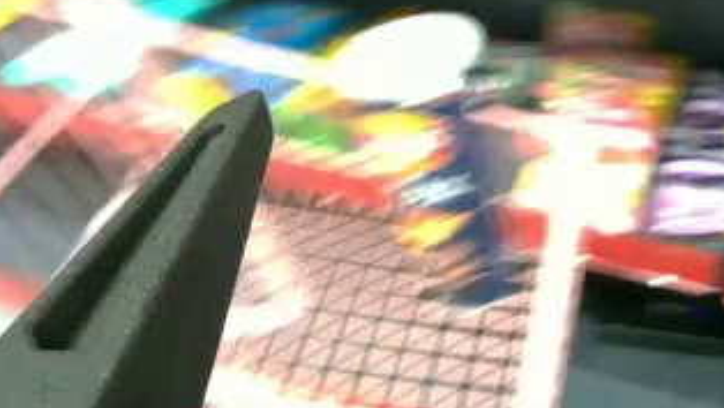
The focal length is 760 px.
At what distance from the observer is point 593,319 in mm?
1032

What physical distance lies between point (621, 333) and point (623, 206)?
395mm

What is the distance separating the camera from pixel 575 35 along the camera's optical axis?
863mm

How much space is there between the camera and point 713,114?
2.442 feet

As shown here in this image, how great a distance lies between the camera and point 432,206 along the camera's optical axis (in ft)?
1.534

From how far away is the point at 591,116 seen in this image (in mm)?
726

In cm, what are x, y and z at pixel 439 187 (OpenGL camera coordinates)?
(4.7, 1.0, -45.6)

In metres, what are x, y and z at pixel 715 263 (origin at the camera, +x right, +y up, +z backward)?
(0.321, -0.056, -0.646)

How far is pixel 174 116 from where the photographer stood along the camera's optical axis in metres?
0.661

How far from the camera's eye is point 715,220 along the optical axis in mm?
644

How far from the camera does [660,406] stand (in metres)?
0.964

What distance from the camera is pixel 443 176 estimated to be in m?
0.449

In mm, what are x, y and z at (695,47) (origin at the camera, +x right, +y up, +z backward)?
(391, 185, -827)
